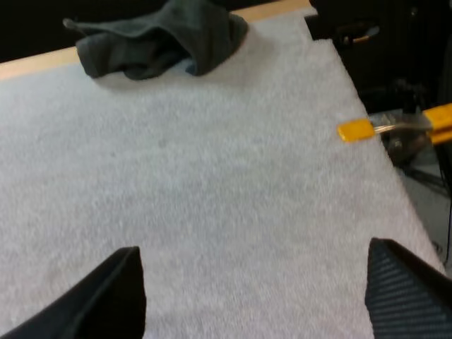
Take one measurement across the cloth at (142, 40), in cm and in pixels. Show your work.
True size ≈ 23.9 cm
Edge pixels: (76, 45), (245, 33)
Size in the image = √((245 - 76)² + (45 - 33)²) = 169 px
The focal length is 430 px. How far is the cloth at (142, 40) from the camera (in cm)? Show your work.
Depth = focal length · true size / size in the image = 430 · 23.9 / 169 = 60.8 cm
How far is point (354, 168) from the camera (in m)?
0.441
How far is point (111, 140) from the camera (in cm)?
54.0
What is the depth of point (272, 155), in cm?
47.4
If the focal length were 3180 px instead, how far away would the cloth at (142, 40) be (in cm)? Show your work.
Depth = focal length · true size / size in the image = 3180 · 23.9 / 169 = 449.7 cm
